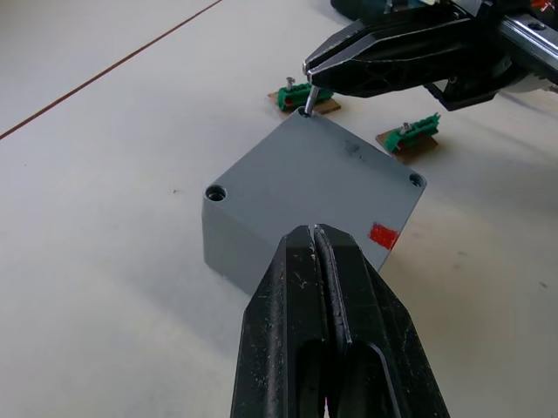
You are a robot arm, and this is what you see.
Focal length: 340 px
measured depth of the lid at pixel 315,175 = 148 millimeters.
line length the lid at pixel 315,175 to point 4,124 = 182 millimeters.
the small screw at pixel 310,99 depth value = 163 millimeters.
point-to-point distance point 507,131–the small screw at pixel 310,99 = 222 millimeters.
camera range to point 136,279 = 162 millimeters.
point 230,284 depth (from camera) = 170 millimeters.
straight-line distance point 463,77 to point 230,284 = 146 millimeters.
